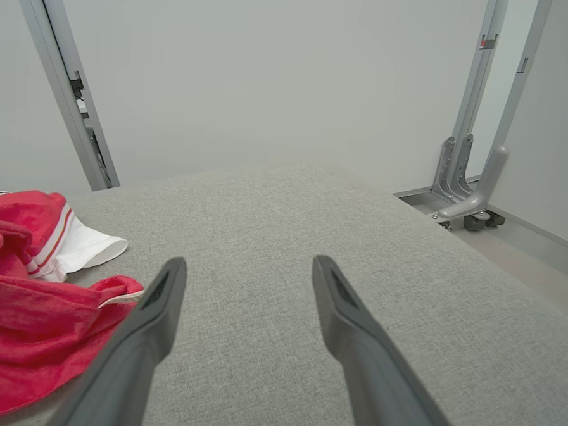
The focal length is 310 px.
**Of the two, the spot at <339, 392> and the spot at <482, 187>, which is closest to the camera?**
The spot at <339, 392>.

**is the grey cushion near <346, 252> behind the spot at <427, 300> depth-wise**
yep

**Estimate how far from the lens the spot at <467, 204> is.**
Its depth is about 966 mm.

**Next, the distance between the grey cushion near <346, 252> and the spot at <292, 330>.**
Looks like 109 mm.

**Work out how far the spot at <155, 171> is from the camera's viewpoint.**
The depth is 747 mm.

**Estimate the camera's range to the spot at <176, 5>.**
It's roughly 622 mm from the lens.

**Tell me how far into the scene the spot at <292, 330> sits, measured from the camera.**
Depth: 223 mm.

